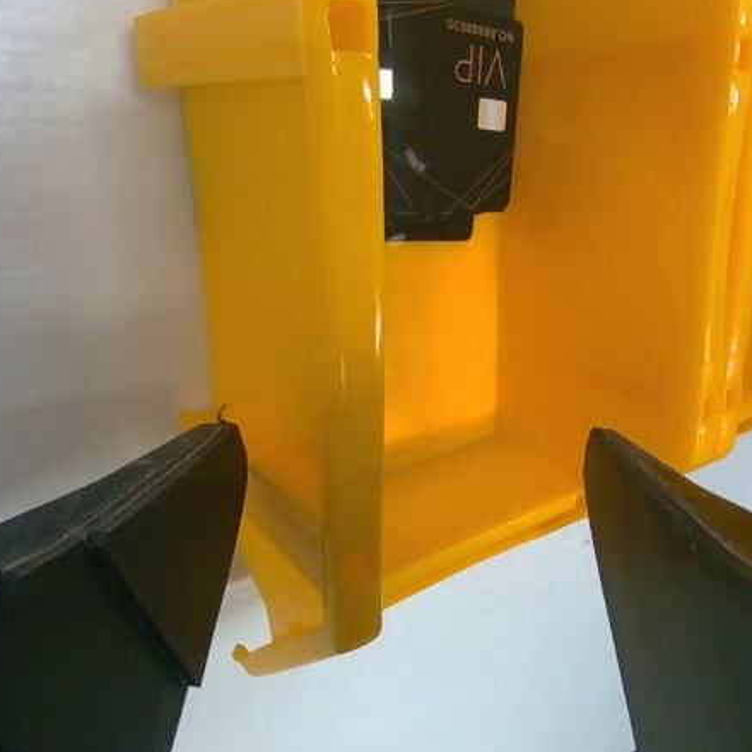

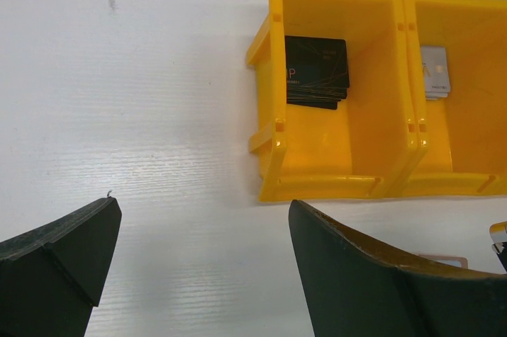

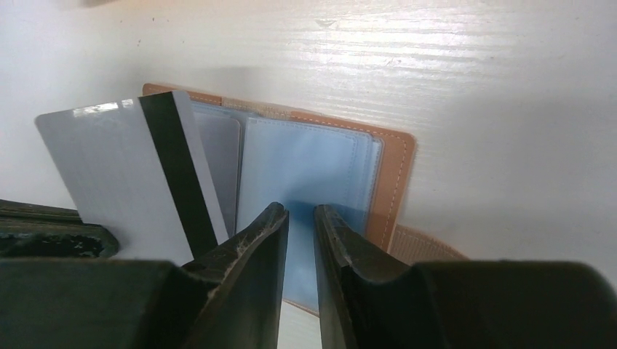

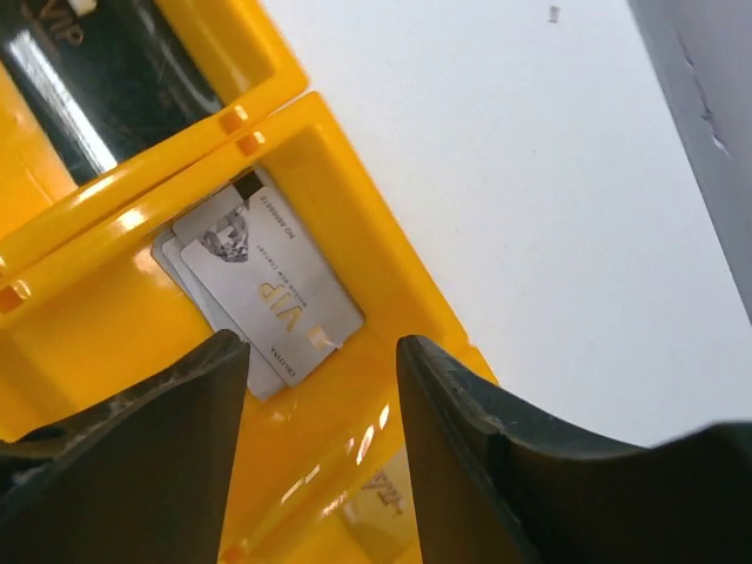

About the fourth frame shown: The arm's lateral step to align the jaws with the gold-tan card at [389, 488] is 35 mm right.
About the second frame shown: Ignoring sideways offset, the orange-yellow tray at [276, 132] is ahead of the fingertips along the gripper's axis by 86 mm.
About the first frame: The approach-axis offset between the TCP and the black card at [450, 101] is 100 mm.
